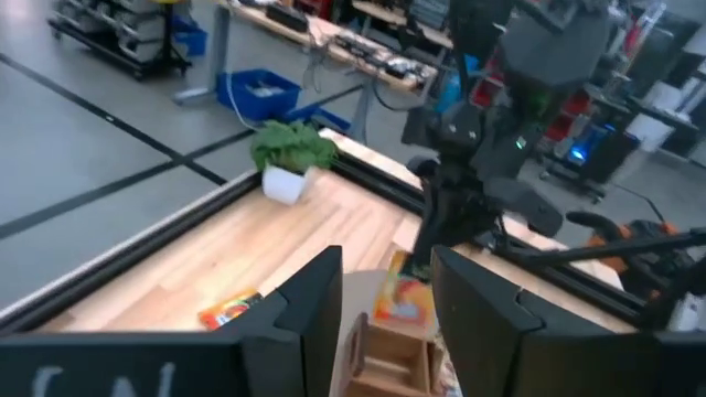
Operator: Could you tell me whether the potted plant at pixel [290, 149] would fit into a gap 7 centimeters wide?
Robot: No
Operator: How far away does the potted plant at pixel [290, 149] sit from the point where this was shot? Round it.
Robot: Close to 54 centimeters.
